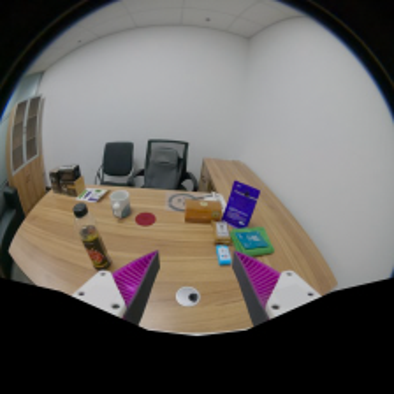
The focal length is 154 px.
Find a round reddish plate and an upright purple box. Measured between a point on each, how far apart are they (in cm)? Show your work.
Round reddish plate: at (150, 220), depth ≈ 63.0 cm
Upright purple box: at (242, 206), depth ≈ 64.3 cm
Difference in the image plane ≈ 39.6 cm
Depth difference = 64.3 - 63.0 = 1.3 cm
Straight-line distance = √(difference in the image plane² + depth difference²) = √(39.6² + 1.3²) = 39.6 cm
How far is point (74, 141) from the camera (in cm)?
152.1
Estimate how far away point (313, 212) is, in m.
0.69
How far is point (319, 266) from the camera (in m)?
0.47
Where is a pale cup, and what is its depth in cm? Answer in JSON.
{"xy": [120, 206], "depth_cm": 56.4}
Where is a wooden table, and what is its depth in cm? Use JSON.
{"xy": [168, 247], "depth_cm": 52.5}
